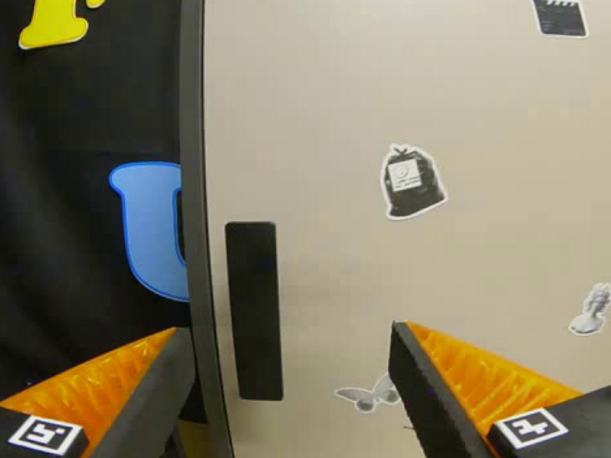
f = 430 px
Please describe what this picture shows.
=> Two orange and black gripper fingers are positioned before a pale beige panel with a black vertical handle and several black-and-white stickers, beside a dark surface bearing colourful letter shapes.
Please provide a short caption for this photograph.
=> Gripper facing a stickered panel
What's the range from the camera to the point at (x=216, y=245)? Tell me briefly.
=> Relative to the camera, the point at (x=216, y=245) sits at a depth of 276 millimeters.
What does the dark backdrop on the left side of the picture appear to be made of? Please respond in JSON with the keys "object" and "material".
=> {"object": "dark backdrop", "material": "fabric"}
